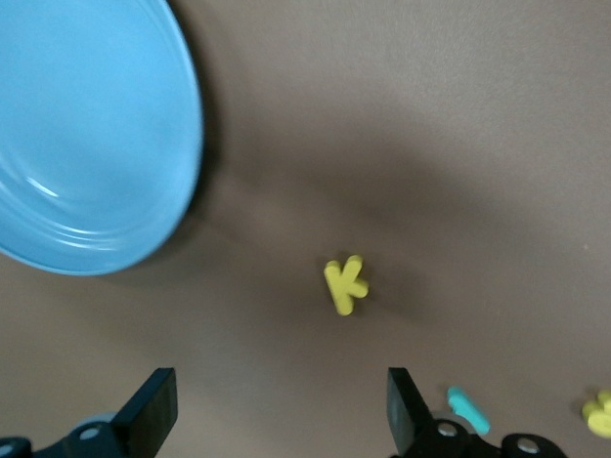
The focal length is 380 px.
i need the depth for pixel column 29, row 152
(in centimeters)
About 23.8 cm
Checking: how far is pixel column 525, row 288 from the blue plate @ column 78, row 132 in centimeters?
About 27.7 cm
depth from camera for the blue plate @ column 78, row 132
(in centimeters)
About 22.7 cm
